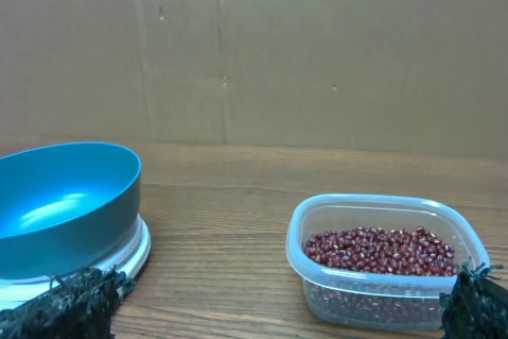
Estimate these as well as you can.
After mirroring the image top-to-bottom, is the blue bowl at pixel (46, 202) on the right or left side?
left
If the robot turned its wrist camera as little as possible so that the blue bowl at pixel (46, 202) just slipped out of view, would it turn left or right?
right
